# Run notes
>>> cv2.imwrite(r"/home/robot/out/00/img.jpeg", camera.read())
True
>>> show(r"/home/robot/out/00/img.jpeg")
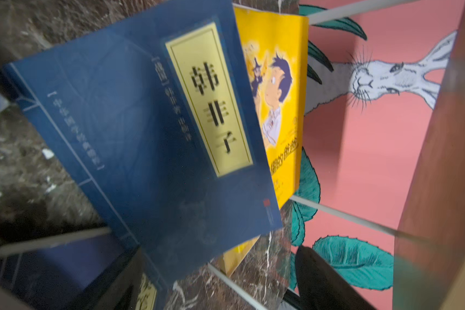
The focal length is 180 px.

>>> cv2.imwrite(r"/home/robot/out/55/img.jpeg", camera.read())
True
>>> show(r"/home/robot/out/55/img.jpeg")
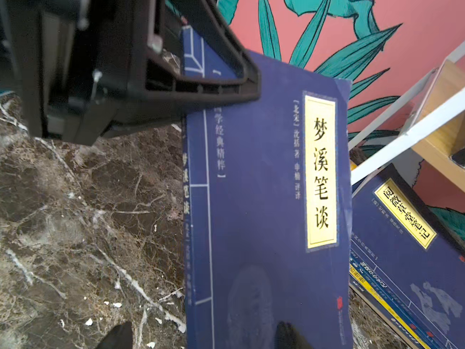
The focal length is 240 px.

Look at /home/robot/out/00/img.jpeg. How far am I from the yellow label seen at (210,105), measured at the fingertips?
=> 8.4 cm
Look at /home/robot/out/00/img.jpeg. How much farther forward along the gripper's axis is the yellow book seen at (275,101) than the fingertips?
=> 13.5 cm
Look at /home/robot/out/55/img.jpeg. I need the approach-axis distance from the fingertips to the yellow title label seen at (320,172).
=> 9.3 cm
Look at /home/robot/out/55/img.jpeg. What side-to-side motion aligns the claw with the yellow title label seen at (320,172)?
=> 8.4 cm to the right
